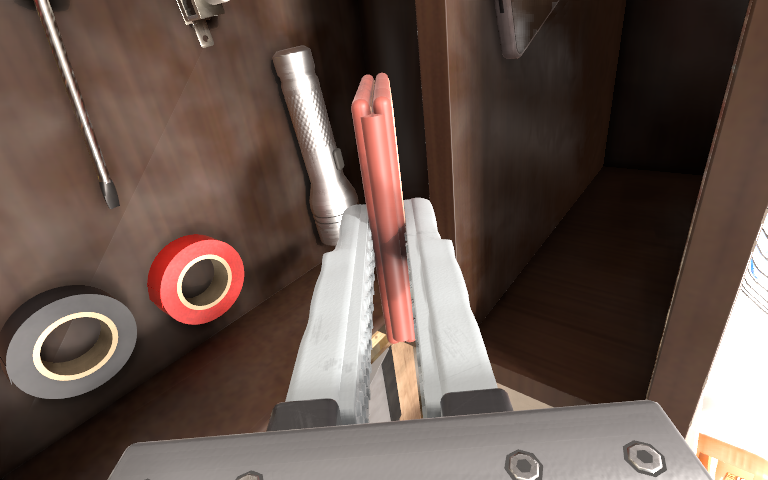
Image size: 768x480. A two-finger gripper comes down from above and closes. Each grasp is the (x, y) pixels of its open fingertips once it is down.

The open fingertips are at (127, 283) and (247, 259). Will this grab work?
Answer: Yes

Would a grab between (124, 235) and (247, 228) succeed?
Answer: No

